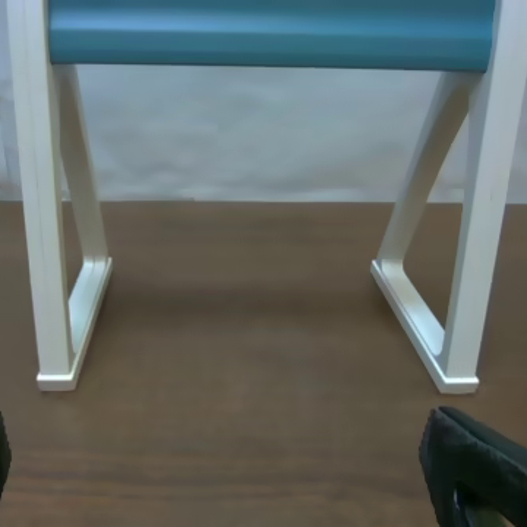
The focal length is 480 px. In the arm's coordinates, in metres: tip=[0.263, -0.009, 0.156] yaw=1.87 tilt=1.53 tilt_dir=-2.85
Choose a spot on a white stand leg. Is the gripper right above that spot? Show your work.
White stand leg: pixel (488, 92)
Where the gripper would land: below the image
Error right in the image ≈ 0.153 m
Error up in the image ≈ 0.220 m
Image right, in the arm's axes = (cos(yaw), sin(yaw)) = (cos(1.87), sin(1.87)) = (-0.295, 0.956)
Image up, in the arm's axes = (-sin(yaw), cos(yaw)) = (-0.956, -0.295)
Move = error right × image right + error up × image up = 0.153 × (-0.295, 0.956) + 0.220 × (-0.956, -0.295) = (-0.255, 0.081) m
Target = tip + move = (0.263, -0.009) + (-0.255, 0.081) = (0.008, 0.072) m
Distance to move = √((-0.255)² + 0.081²) = 0.268 m
Lined up (within 0.02 m)? 0.268 ≥ 0.02, so no
